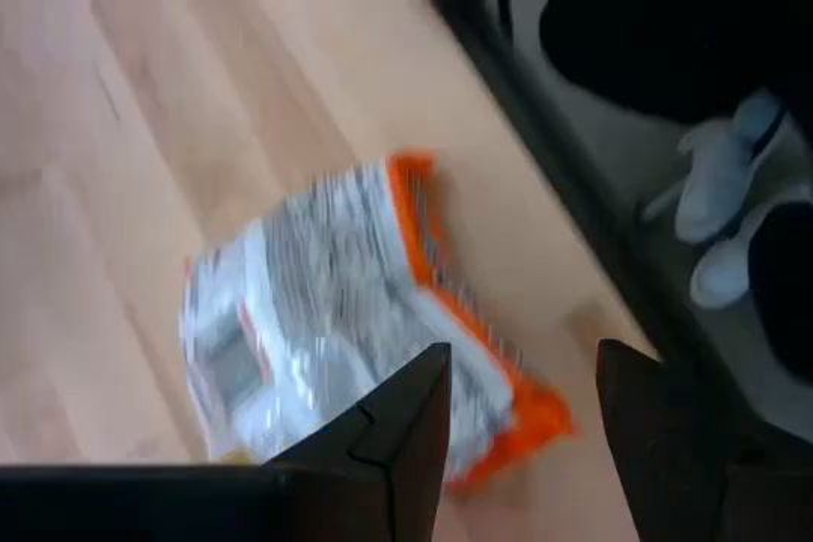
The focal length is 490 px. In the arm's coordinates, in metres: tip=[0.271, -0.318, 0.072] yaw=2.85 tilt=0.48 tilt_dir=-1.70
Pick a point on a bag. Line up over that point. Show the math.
Bag: at (333, 339)
Where the gripper would land: (525, 351)
Offset right in the picture ~ -0.057 m
Offset up in the picture ~ 0.005 m
Picture right, in the arm's axes = (cos(yaw), sin(yaw)) = (cos(2.85), sin(2.85)) = (-0.958, 0.287)
Picture up, in the arm's axes = (-sin(yaw), cos(yaw)) = (-0.287, -0.958)
Move = offset right * picture right + offset up * picture up = -0.057 * (-0.958, 0.287) + 0.005 * (-0.287, -0.958) = (0.053, -0.021) m
New position = tip + move = (0.271, -0.318) + (0.053, -0.021) = (0.324, -0.339) m
Distance to move = sqrt(0.053**2 + (-0.021)**2) = 0.057 m
Lined up already (within 0.02 m)? 0.057 >= 0.02, so no
